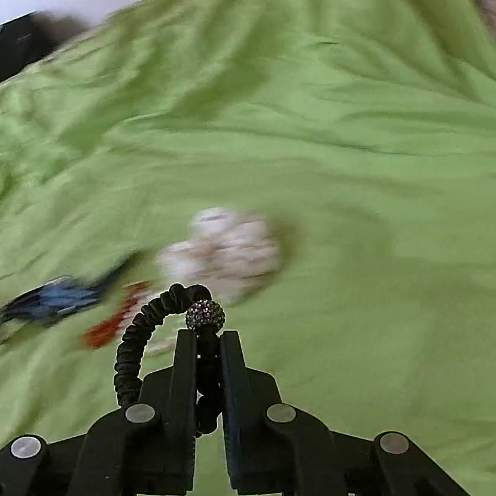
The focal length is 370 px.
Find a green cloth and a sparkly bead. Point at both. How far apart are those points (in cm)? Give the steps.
Green cloth: pixel (388, 191), depth ≈ 28.8 cm
Sparkly bead: pixel (204, 314), depth ≈ 11.6 cm
Gap in the image plane ≈ 17.5 cm
Depth gap = 28.8 - 11.6 = 17.2 cm
Distance = sqrt(gap in the image plane^2 + depth gap^2) = sqrt(17.5^2 + 17.2^2) = 24.5 cm
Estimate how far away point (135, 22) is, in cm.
46.8
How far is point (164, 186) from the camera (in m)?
0.426
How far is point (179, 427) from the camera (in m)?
0.079
